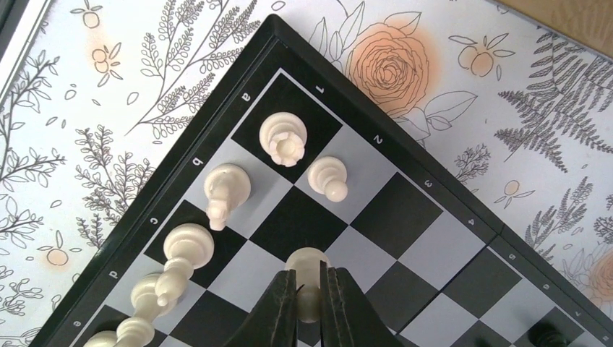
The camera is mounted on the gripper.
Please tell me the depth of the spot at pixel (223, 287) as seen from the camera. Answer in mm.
140 millimetres.
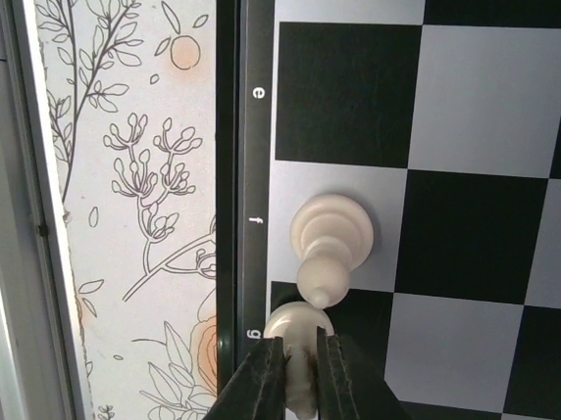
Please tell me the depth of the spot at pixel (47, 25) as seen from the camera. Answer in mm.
123 millimetres.
